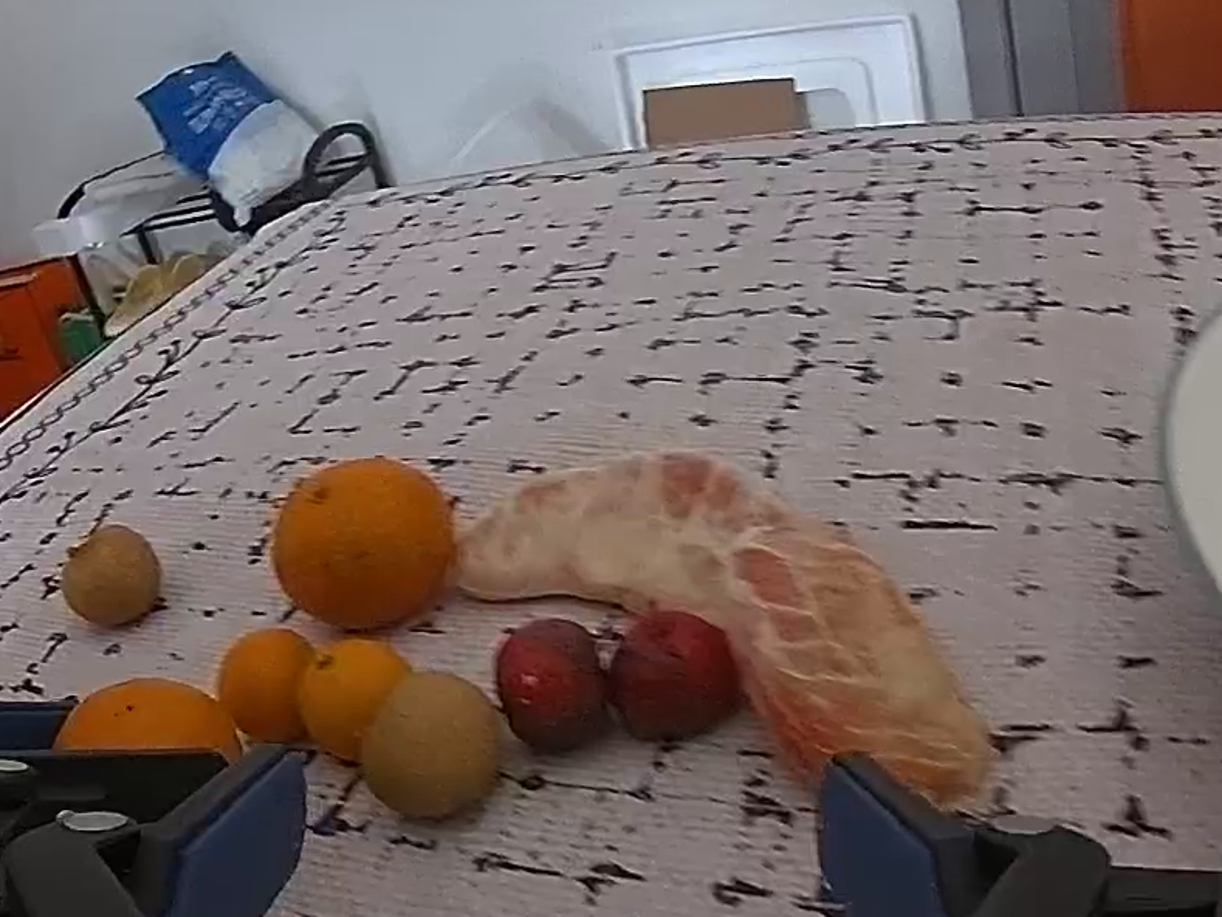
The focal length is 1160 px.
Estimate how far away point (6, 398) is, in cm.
247.2
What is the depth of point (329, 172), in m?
1.903
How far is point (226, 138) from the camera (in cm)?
183.7
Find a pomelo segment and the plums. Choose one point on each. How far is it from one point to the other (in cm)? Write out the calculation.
Pomelo segment: pixel (758, 576), depth ≈ 21.1 cm
Plums: pixel (615, 677), depth ≈ 21.5 cm
Offset in the image plane ≈ 3.2 cm
Depth offset = 21.5 - 21.1 = 0.4 cm
Total distance = sqrt(offset in the image plane^2 + depth offset^2) = sqrt(3.2^2 + 0.4^2) = 3.2 cm
